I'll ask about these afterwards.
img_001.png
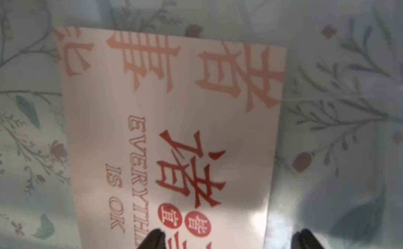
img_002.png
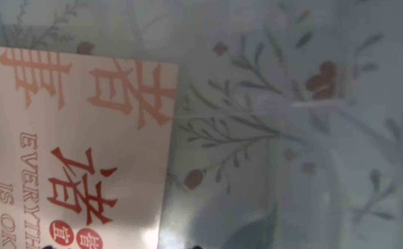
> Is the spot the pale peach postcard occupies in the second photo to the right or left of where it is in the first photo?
Left.
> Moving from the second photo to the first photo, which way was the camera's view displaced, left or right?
Left.
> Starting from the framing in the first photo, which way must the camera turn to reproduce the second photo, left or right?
Right.
